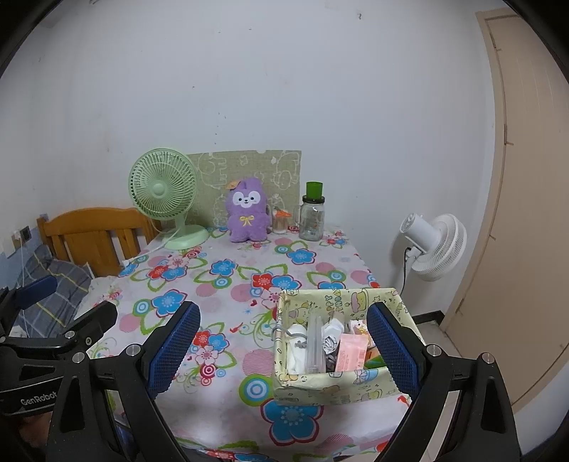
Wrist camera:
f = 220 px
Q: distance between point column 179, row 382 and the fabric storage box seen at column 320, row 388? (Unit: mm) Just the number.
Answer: 224
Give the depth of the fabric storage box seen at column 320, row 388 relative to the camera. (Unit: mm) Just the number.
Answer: 197
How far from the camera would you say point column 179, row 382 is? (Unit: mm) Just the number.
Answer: 267
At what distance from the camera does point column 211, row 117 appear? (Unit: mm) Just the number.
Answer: 654
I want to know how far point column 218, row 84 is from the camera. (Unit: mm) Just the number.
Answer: 597
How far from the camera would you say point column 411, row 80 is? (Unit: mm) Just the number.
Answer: 588
